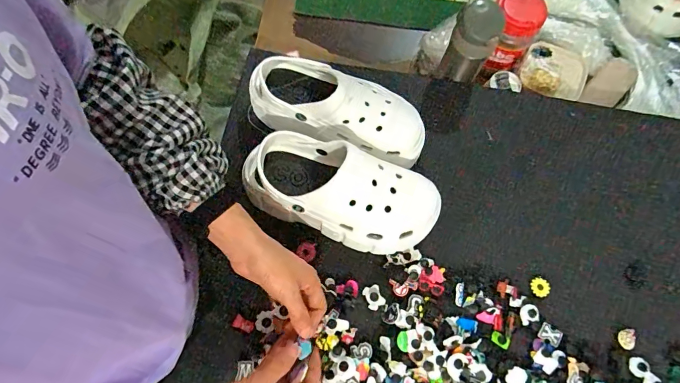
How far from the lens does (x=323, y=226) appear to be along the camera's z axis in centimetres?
48.3

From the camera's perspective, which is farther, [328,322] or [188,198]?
[328,322]

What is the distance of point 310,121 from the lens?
20.12 inches

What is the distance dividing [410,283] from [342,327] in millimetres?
105

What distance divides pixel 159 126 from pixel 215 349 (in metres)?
0.272

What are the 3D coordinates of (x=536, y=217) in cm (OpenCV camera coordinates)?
(30.4, 4.0, 60.1)

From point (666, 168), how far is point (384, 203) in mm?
448

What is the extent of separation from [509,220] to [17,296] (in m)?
0.593

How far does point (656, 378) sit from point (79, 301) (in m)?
0.617

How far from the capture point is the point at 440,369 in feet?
1.538

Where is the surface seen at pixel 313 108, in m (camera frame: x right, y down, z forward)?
(-0.034, -0.105, 0.489)

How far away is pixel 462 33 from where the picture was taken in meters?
0.534

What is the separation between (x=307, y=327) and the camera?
0.411 meters

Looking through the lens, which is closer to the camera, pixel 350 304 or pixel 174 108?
pixel 174 108

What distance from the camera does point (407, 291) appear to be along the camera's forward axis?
502mm

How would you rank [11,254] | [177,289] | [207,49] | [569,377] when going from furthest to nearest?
[207,49]
[569,377]
[177,289]
[11,254]

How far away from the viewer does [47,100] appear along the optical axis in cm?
22.0

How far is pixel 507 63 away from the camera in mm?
687

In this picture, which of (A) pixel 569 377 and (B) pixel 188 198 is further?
(A) pixel 569 377

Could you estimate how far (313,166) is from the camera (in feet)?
1.655

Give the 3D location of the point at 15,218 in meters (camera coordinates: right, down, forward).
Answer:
(-0.169, 0.014, 0.202)

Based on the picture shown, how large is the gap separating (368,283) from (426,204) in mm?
129

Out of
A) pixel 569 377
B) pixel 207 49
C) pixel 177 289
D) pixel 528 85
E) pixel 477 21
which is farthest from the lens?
pixel 207 49
